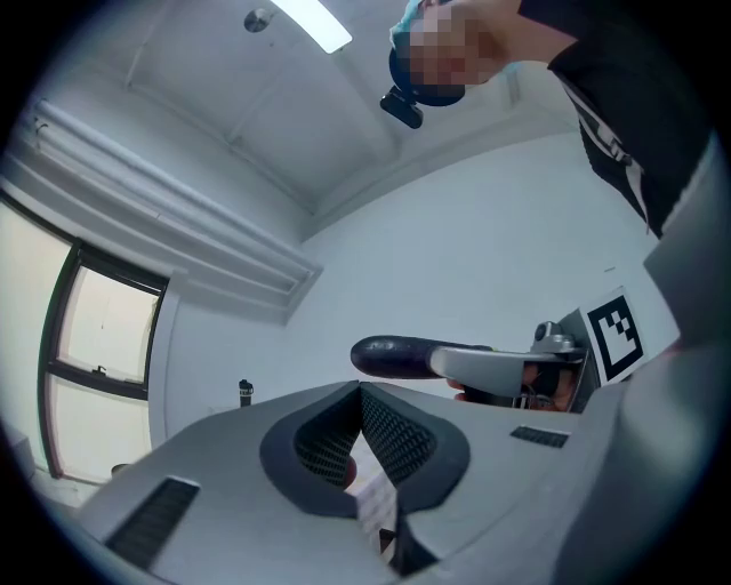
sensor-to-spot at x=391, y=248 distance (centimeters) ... 112.3
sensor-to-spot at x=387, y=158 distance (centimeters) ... 164.7
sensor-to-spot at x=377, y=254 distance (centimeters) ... 117.5
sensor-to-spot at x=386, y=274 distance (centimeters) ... 108.5
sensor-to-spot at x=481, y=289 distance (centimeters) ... 74.5
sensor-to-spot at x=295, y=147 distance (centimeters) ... 149.7
